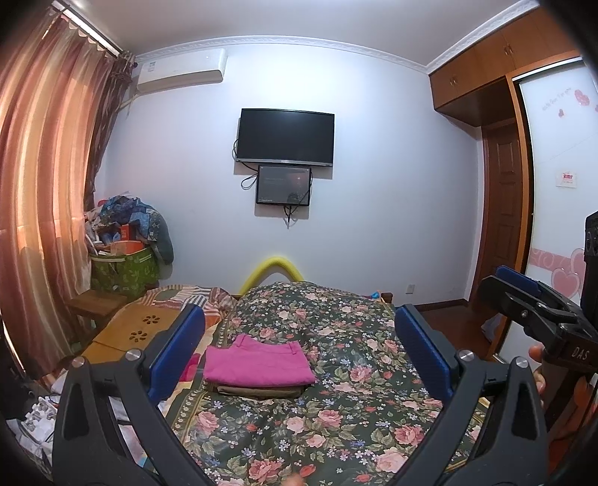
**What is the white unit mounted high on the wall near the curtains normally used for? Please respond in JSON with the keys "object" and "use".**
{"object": "air conditioner", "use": "cooling or heating the air in a room"}

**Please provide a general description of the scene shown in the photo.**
The photo shows a bedroom with pale walls, long curtains on the left and wooden cabinets at the upper right. A bed with a floral cover occupies the foreground, and two dark screens and an air conditioner are mounted on the walls. Dark gripper jaws with blue pads are visible at the edges of the view.

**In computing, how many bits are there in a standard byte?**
Eight bits

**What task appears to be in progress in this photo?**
Folding and stacking clothes

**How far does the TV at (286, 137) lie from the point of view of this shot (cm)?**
159.9 centimeters

